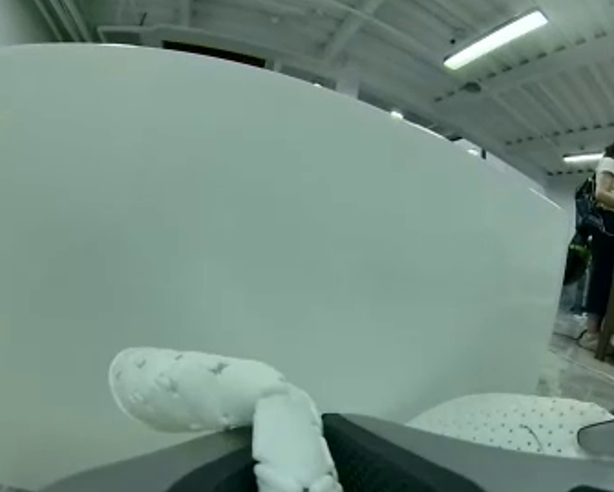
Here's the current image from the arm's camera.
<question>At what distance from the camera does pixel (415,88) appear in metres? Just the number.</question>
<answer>3.629</answer>
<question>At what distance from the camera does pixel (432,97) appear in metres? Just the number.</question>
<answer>3.748</answer>
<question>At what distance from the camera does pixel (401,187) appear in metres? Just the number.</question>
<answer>0.371</answer>
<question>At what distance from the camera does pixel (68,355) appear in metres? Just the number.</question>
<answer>0.233</answer>
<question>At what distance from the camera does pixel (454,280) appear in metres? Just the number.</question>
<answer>0.420</answer>
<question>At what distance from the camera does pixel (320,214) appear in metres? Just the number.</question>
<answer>0.330</answer>
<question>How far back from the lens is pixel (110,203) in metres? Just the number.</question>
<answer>0.249</answer>
